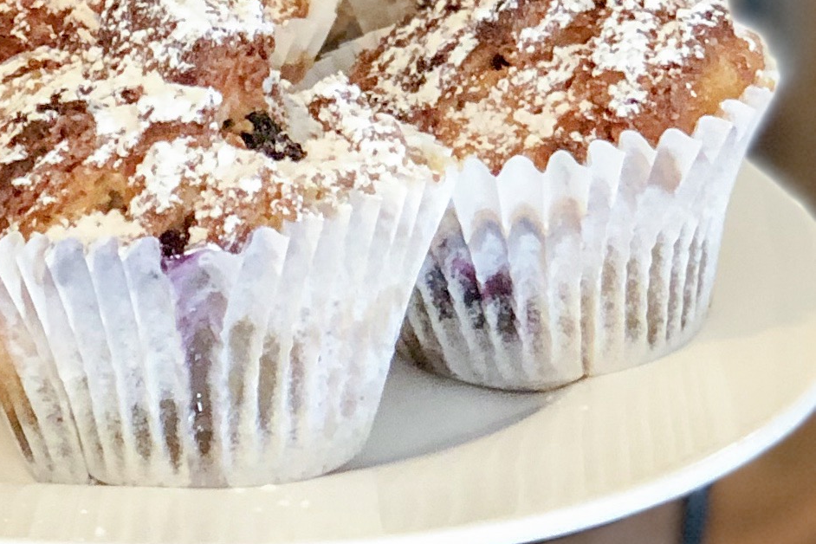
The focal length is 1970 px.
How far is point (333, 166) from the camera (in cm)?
26.1
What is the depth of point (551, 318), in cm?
28.9
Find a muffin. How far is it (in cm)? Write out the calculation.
Pixel: (178, 246)
Endpoints: (34, 52), (342, 459)
Apparent span = √((342 - 34)² + (459 - 52)²) = 510 px
Real span ≈ 6.8 cm
Depth = focal length · real span / apparent span = 1970 · 6.8 / 510 = 26.3 cm
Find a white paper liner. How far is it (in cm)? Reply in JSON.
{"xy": [189, 339], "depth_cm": 26.0}
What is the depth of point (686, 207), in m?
0.291
